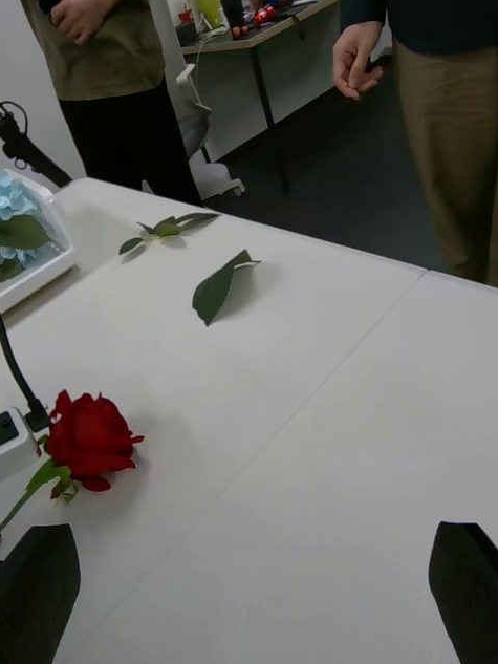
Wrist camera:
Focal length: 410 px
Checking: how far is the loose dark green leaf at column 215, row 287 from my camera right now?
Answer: 0.47 m
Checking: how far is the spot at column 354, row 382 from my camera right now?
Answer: 0.35 m
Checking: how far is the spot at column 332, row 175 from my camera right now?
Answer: 2.20 m
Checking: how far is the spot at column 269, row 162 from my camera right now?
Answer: 2.54 m
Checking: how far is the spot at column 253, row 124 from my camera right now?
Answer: 2.78 m
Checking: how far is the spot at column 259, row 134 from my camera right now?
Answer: 2.83 m
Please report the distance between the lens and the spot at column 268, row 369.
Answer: 0.39 m
